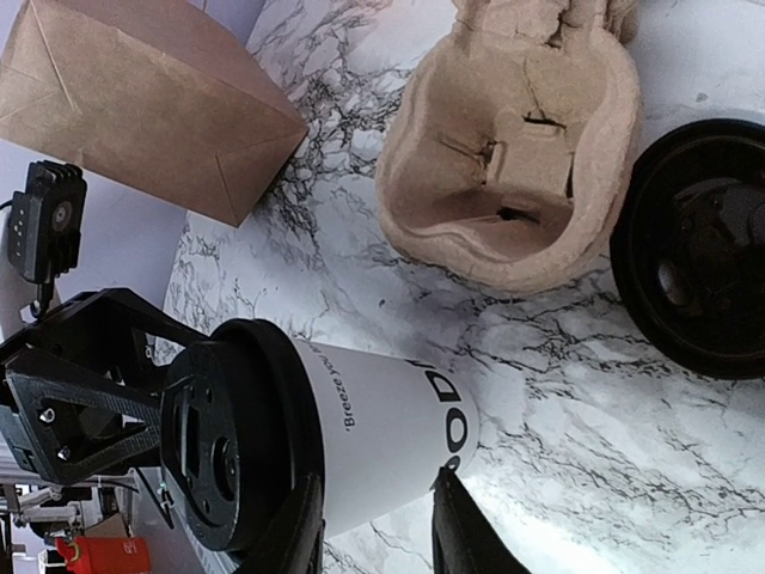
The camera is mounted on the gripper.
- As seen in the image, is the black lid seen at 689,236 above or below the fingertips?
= Above
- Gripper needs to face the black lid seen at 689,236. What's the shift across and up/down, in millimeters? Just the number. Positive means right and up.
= +118, +50
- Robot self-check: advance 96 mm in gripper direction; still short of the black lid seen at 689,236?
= No
